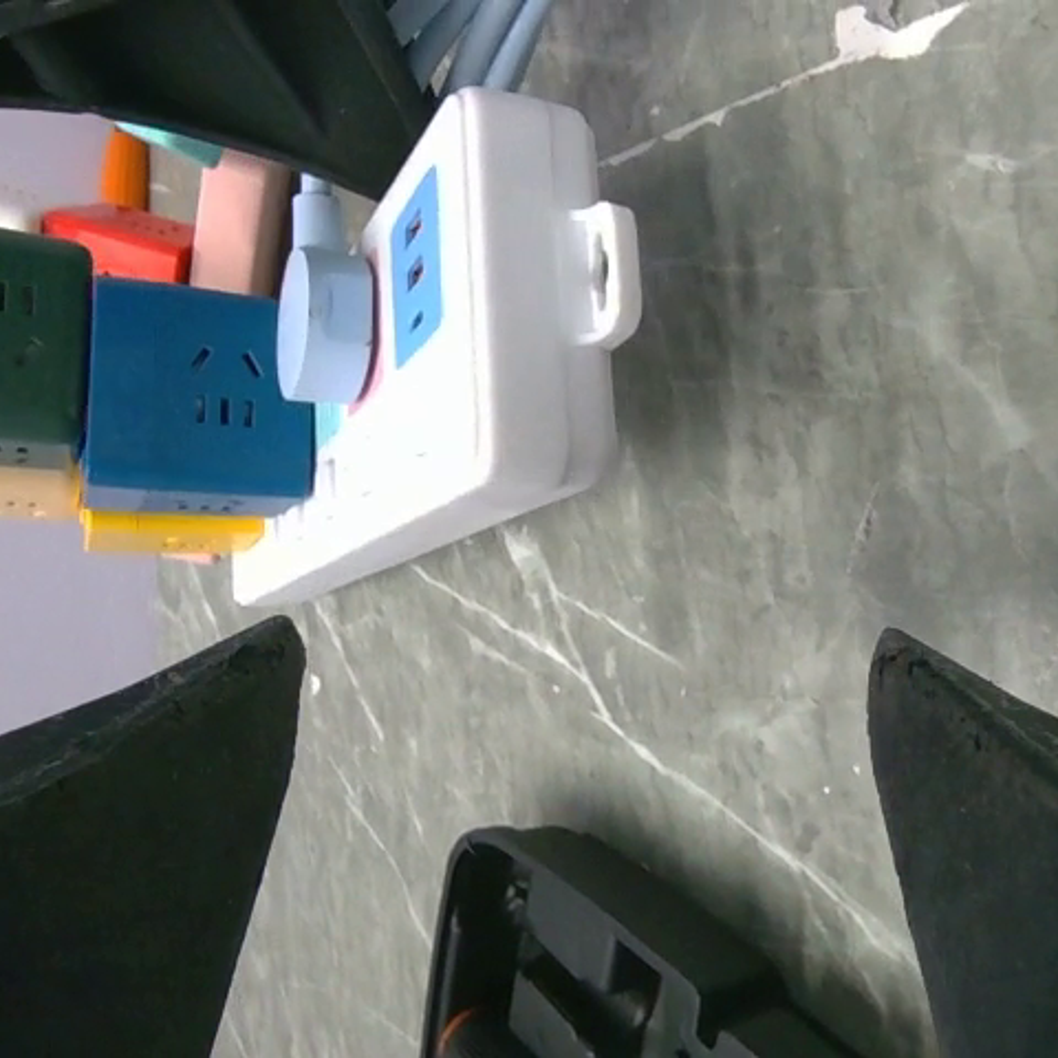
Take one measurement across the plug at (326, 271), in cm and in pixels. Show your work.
Physical size ≈ 5.3 cm
Edge pixels: (326, 186), (326, 402)
Apparent size = 402 - 186 = 216 px
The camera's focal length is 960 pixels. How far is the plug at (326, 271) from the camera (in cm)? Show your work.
Depth = focal length × physical size / apparent size = 960 × 5.3 / 216 = 23.6 cm
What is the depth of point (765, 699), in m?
0.234
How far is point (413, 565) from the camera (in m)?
0.370
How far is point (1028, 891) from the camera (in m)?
0.090
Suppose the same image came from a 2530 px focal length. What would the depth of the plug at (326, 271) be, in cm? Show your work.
Depth = focal length × physical size / apparent size = 2530 × 5.3 / 216 = 62.1 cm
